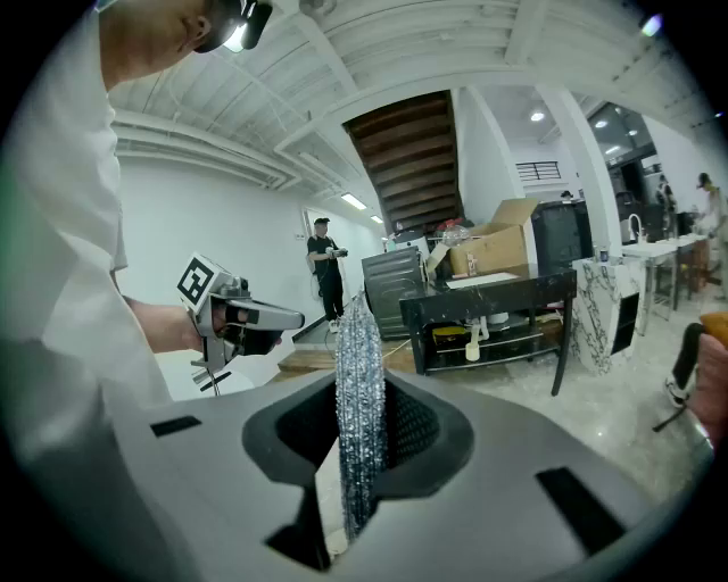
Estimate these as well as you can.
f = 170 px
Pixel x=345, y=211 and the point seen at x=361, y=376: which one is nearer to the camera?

the point seen at x=361, y=376

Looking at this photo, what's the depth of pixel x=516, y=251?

102 centimeters

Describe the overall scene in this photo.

A fisheye view shows a white-walled indoor space with exposed ceiling beams, a wooden staircase and a black table with an open cardboard box on it. A person in white stands close by on the left with a hand-held device, and other people are in the background. In the foreground, a grey gripper holds a dark, silvery, textured item.

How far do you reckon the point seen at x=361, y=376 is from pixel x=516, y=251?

151 centimeters

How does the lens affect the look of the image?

The wide fisheye lens bends straight lines and leaves dark, rounded corners.

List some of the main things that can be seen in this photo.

People, a gripper device, a staircase, a cardboard box, a black table, a faucet

